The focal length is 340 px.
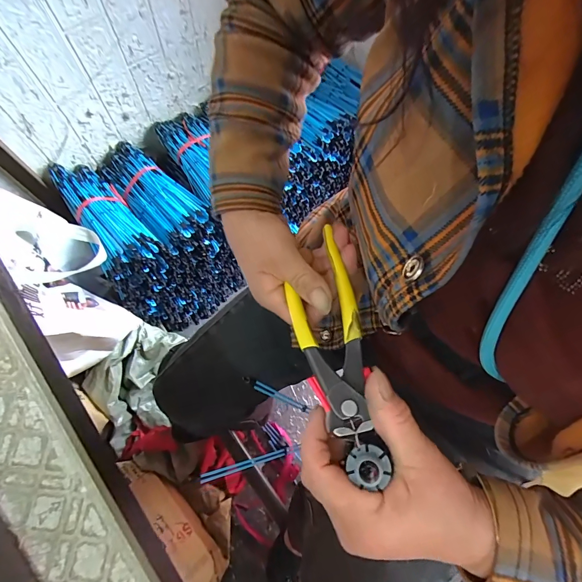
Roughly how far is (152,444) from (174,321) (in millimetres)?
302

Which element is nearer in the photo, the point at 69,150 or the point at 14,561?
the point at 14,561

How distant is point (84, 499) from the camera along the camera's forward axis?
194 millimetres

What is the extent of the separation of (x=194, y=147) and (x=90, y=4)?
26.5 centimetres

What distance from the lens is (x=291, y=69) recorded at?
10.75 inches

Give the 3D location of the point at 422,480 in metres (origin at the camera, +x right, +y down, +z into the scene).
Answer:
(0.071, 0.102, 0.182)

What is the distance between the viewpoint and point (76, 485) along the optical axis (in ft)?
0.64

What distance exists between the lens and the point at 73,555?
0.608 ft

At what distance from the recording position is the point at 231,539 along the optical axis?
2.763 feet

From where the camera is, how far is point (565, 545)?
18.8 centimetres

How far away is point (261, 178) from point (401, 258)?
0.14 m

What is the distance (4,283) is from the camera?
278 mm

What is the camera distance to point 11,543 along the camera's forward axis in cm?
18.4

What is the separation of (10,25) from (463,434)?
2.747 feet

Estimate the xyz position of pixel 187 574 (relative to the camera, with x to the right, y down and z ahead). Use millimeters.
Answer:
(-206, 563, 670)

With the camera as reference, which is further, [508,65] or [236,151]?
[236,151]

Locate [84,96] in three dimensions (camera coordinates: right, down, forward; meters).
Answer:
(-0.403, -0.379, 0.660)

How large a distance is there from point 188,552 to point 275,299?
73.1cm

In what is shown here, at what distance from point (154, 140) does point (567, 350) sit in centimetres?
89.6

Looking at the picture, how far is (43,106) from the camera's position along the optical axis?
0.63 metres

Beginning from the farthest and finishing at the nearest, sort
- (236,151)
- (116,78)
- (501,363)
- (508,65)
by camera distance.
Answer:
1. (116,78)
2. (236,151)
3. (501,363)
4. (508,65)

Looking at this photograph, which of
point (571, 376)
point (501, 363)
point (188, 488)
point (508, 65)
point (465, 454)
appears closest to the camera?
point (508, 65)

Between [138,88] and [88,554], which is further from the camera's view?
[138,88]
